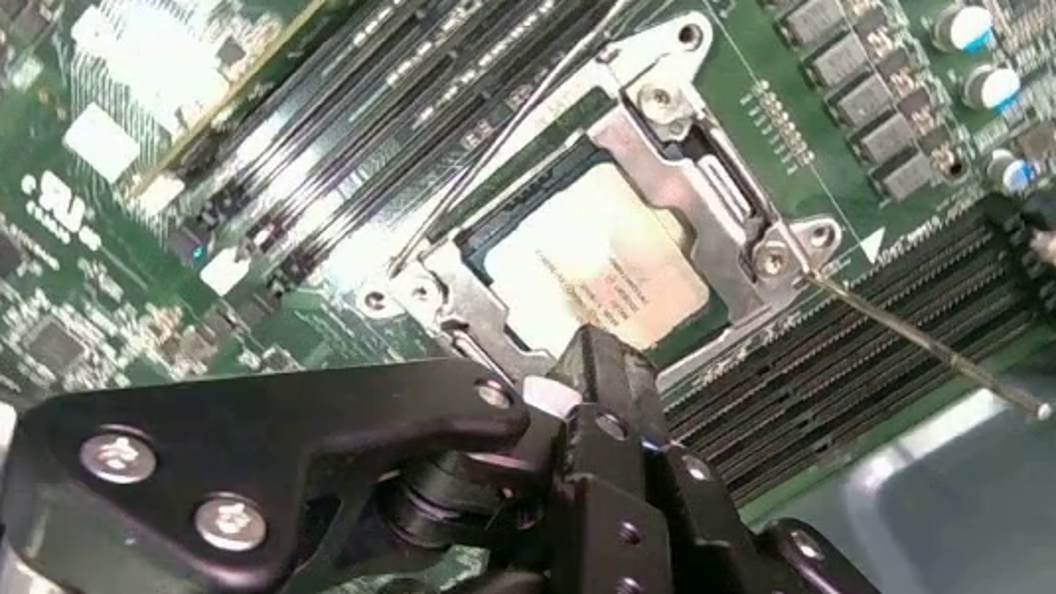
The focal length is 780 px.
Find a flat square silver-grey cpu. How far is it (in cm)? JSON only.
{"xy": [601, 261], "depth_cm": 18.5}
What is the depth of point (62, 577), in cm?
6.7
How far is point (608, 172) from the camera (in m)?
0.175
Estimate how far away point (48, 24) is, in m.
0.166
